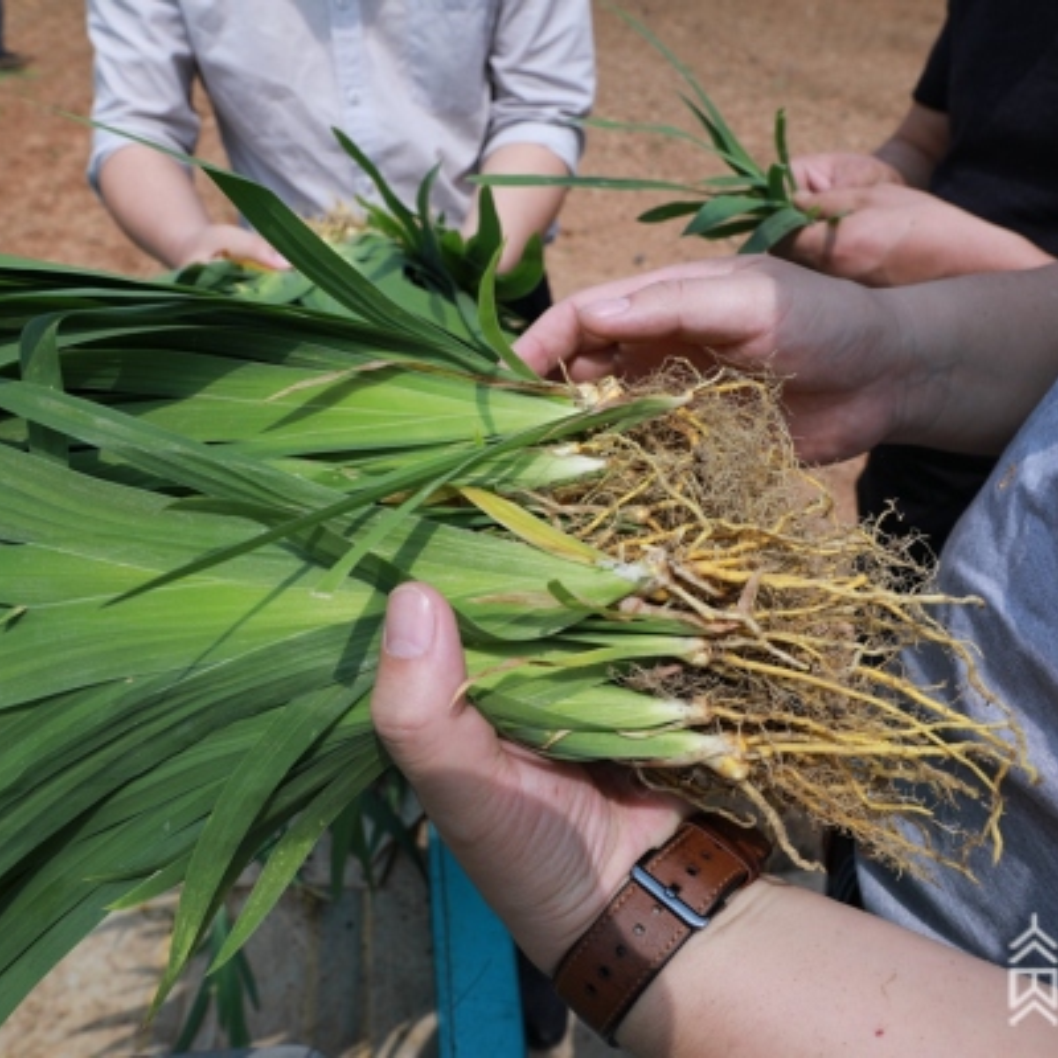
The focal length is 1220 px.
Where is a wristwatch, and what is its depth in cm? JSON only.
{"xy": [657, 916], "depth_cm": 32.1}
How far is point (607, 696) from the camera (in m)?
0.336
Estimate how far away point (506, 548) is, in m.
0.341
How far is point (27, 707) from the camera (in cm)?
30.0
